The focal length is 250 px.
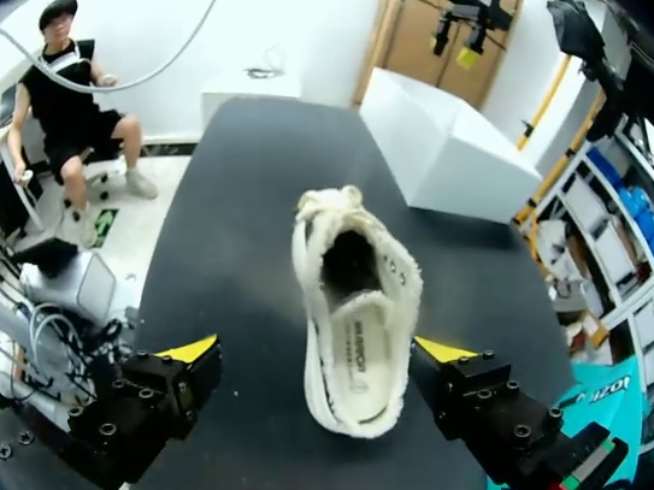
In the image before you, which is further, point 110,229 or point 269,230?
point 110,229

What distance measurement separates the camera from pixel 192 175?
1.118 ft

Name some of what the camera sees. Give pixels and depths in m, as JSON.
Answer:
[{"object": "insole", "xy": [354, 353], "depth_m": 0.207}]

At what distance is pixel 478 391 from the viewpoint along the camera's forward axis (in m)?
0.061

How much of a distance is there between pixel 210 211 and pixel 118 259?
1.063 m

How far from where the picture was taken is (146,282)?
0.224 m

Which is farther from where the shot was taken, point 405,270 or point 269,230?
point 269,230

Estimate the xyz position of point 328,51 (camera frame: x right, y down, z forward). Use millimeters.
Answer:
(17, -1052, 1092)

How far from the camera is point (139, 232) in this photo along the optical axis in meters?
1.048

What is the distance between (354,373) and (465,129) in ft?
2.319

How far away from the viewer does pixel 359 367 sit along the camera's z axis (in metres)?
0.202

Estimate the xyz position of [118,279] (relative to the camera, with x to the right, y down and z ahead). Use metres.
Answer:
(-0.868, 0.138, 0.797)

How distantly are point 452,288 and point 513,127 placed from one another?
69.49 inches

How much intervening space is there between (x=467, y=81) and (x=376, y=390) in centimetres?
164.1

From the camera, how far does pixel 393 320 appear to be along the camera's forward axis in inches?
7.73

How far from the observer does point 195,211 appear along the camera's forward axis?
11.76 inches

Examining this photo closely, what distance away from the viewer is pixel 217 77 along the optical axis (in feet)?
3.328

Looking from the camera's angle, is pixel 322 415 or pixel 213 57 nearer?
pixel 322 415
